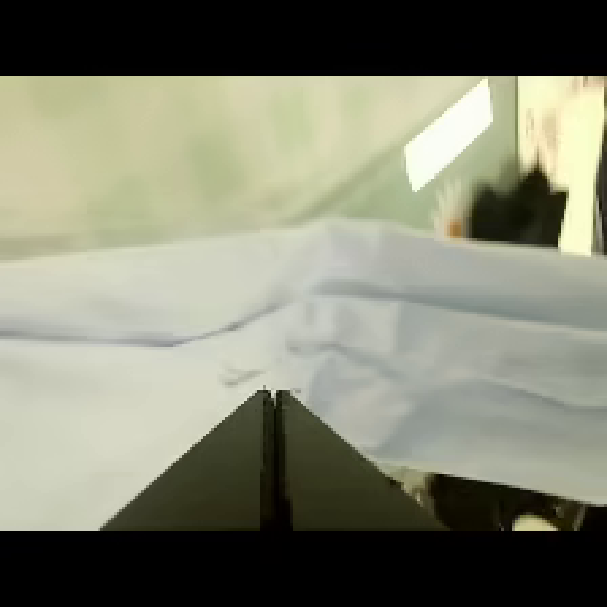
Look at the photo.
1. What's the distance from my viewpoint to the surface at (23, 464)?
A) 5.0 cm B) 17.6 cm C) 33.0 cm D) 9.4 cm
C) 33.0 cm
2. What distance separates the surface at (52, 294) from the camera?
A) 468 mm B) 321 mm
B) 321 mm
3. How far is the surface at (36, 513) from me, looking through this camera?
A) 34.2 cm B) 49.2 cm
A) 34.2 cm
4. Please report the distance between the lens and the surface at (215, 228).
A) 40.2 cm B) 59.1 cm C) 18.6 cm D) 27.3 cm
A) 40.2 cm
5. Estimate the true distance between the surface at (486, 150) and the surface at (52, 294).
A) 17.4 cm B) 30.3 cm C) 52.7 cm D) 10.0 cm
C) 52.7 cm
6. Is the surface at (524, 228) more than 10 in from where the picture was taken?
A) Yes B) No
A) Yes
